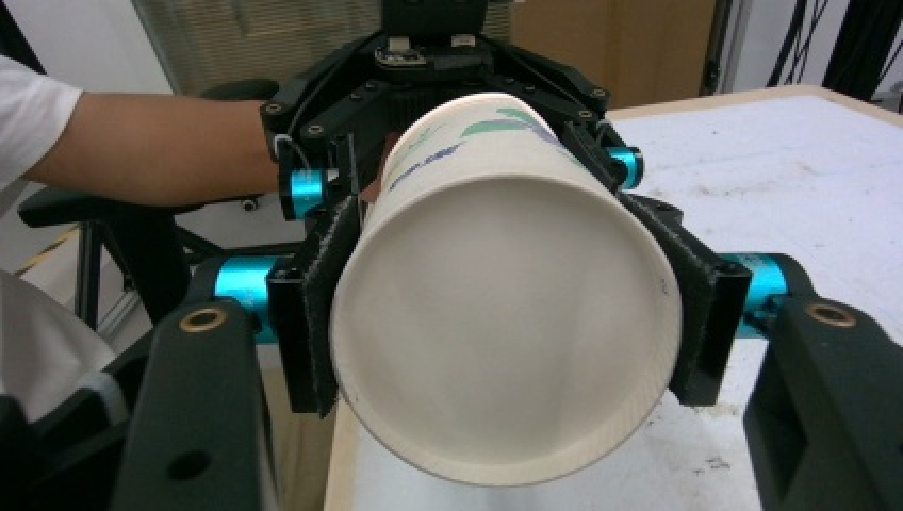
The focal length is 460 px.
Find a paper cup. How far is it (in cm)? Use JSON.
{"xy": [505, 305], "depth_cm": 7.6}
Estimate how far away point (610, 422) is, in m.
0.082
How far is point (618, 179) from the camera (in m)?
0.150
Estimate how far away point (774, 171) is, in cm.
40.2
